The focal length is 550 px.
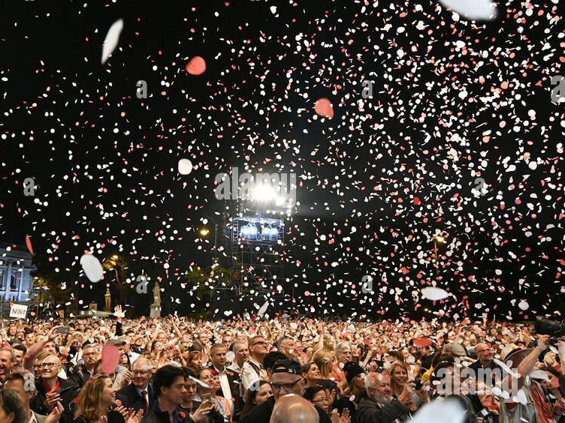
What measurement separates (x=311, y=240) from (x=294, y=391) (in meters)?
67.0

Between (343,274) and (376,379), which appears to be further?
(343,274)

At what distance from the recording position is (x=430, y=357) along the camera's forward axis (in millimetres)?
8865

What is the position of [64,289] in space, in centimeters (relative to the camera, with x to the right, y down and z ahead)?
(-1953, 702, 4814)

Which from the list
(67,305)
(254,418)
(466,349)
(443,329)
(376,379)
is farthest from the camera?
(67,305)

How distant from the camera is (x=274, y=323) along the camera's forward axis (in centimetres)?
2429

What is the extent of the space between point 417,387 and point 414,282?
45.1 meters

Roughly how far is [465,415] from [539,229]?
168 ft

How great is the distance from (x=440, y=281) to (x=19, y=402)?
43.3 metres

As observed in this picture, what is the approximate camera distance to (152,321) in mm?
21681

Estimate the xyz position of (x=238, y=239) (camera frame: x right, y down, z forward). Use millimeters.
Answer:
(-4977, 3148, 61308)

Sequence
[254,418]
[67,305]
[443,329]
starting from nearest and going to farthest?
[254,418] < [443,329] < [67,305]

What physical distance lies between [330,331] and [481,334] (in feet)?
16.6

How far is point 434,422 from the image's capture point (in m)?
4.83

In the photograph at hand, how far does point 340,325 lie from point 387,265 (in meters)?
31.6

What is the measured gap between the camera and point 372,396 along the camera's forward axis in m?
4.88

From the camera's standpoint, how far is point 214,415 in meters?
4.61

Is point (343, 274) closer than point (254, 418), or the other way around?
point (254, 418)

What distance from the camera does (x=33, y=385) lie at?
5670 millimetres

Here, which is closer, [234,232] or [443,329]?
[443,329]

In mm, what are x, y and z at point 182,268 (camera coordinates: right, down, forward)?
(-10131, 5815, 55080)

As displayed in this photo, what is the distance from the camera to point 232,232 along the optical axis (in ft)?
197

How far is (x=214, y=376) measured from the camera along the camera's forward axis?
5950 millimetres
